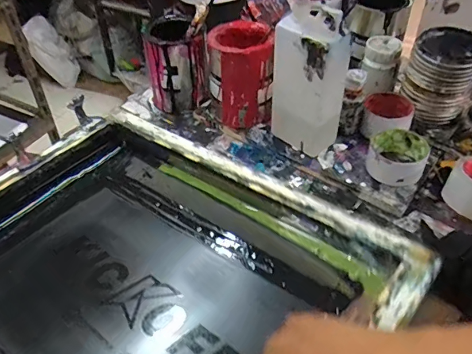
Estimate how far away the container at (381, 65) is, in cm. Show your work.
Endpoints: (377, 35), (367, 96)
Actual size ≈ 10.8 cm
Size in pixels = √((377 − 367)² + (96 − 35)²) = 62 px
Focal length ≈ 430 px
Distance = focal length × actual size / size in pixels = 430 × 10.8 / 62 = 74.9 cm
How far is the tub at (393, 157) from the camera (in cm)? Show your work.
Endpoints: (365, 157), (428, 157)
Actual size ≈ 9.4 cm
Size in pixels = 428 − 365 = 63 px
Distance = focal length × actual size / size in pixels = 430 × 9.4 / 63 = 64.2 cm
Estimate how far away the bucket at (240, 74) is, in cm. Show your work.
Endpoints: (240, 19), (240, 129)
Actual size ≈ 18.3 cm
Size in pixels = 129 − 19 = 110 px
Distance = focal length × actual size / size in pixels = 430 × 18.3 / 110 = 71.5 cm
